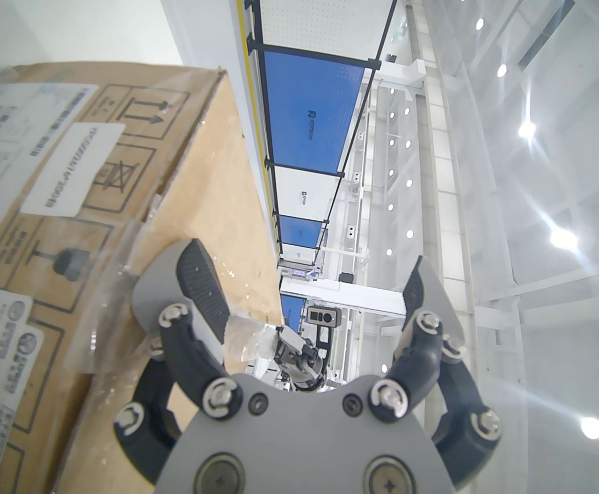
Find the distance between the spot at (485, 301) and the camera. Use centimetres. 413.0 cm
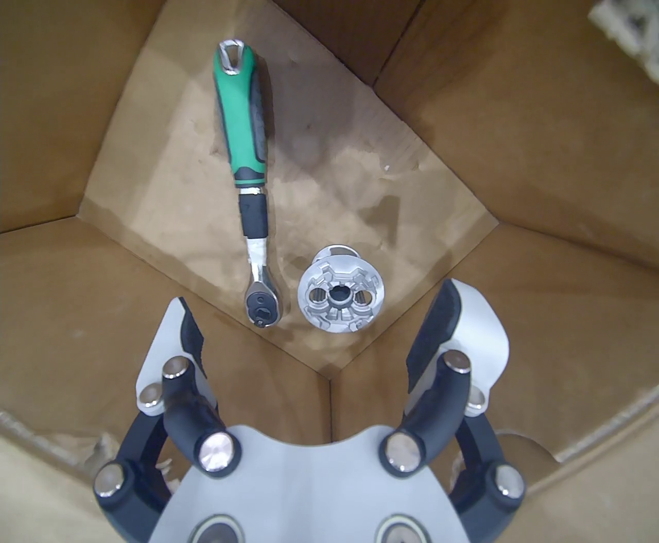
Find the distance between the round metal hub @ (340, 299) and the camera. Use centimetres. 17.1 cm
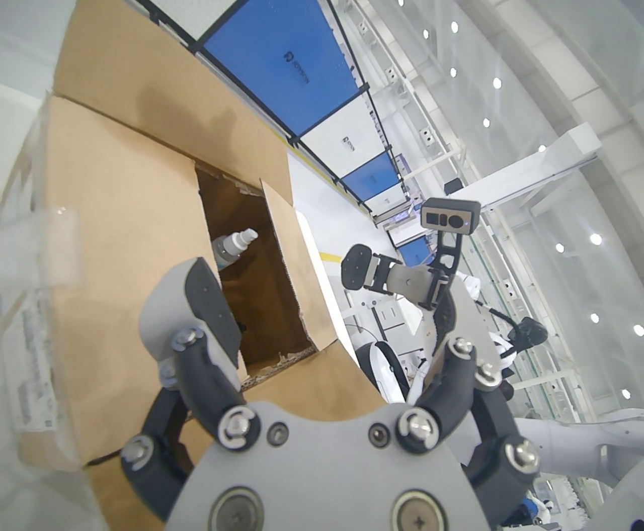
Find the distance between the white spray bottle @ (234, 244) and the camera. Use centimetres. 31.3 cm
